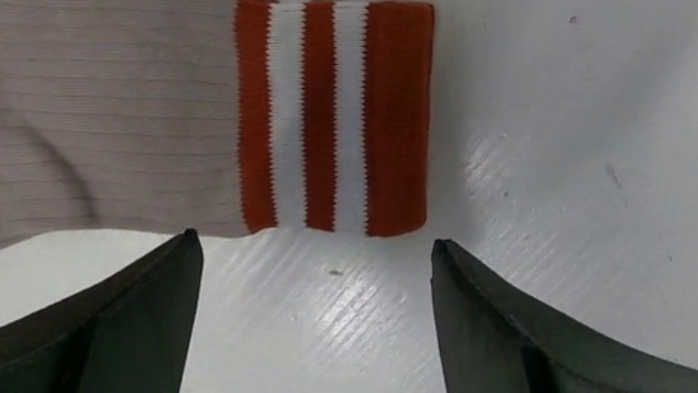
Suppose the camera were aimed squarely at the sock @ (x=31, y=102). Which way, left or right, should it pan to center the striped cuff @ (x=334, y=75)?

right

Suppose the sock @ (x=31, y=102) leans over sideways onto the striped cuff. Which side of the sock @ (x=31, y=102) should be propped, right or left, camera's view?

right

